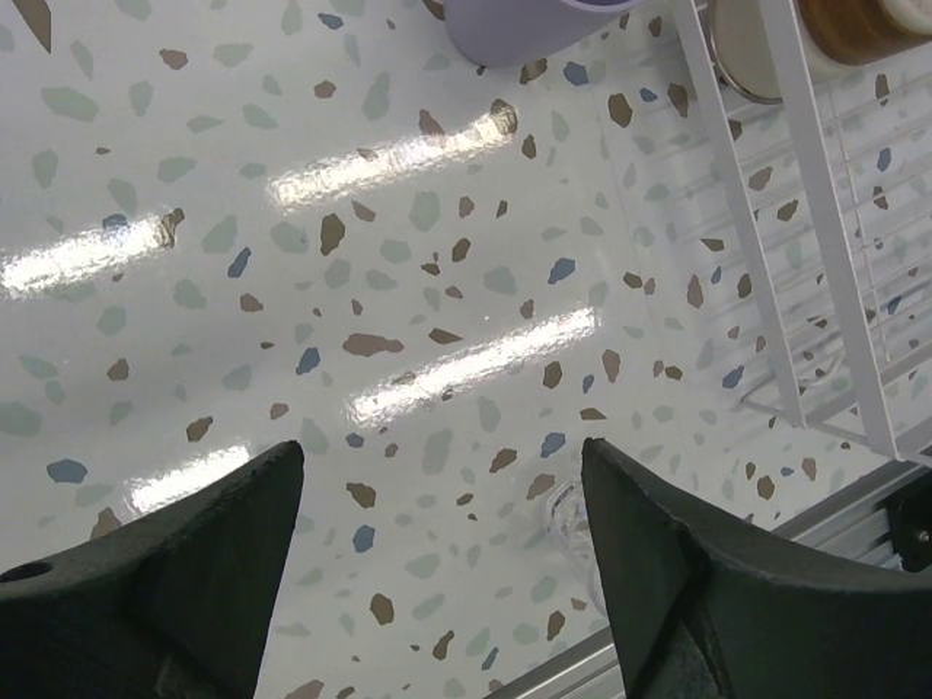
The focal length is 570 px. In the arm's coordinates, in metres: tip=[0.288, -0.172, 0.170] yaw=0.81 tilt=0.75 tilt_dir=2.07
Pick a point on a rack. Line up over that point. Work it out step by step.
Rack: pixel (830, 204)
Going straight down, the gripper lands at: (371, 360)
Offset right in the image: about 0.186 m
Offset up in the image: about 0.077 m
Image right, in the arm's axes = (cos(yaw), sin(yaw)) = (cos(0.81), sin(0.81)) = (0.689, 0.724)
Image up, in the arm's axes = (-sin(yaw), cos(yaw)) = (-0.724, 0.689)
Move = offset right * image right + offset up * image up = 0.186 * (0.689, 0.724) + 0.077 * (-0.724, 0.689) = (0.072, 0.188) m
Target = tip + move = (0.288, -0.172) + (0.072, 0.188) = (0.360, 0.016) m
Distance to move = sqrt(0.072^2 + 0.188^2) = 0.201 m
Already lined up (within 0.02 m)? 0.201 >= 0.02, so no
